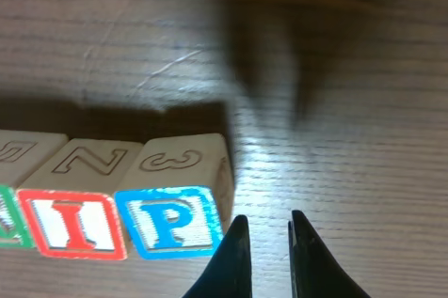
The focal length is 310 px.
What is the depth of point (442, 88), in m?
0.105
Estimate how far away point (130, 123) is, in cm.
11.3
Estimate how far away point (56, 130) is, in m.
0.115
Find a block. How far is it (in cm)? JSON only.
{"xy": [173, 197], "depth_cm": 9.0}
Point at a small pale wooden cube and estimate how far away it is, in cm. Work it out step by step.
Position in the image: (6, 153)
Opposite edges: (11, 246), (15, 131)
Apparent span = sqrt((15 - 11)^2 + (246 - 131)^2) = 115 px
Real span: about 4.1 cm
Depth = focal length * real span / apparent span = 310 * 4.1 / 115 = 11.1 cm
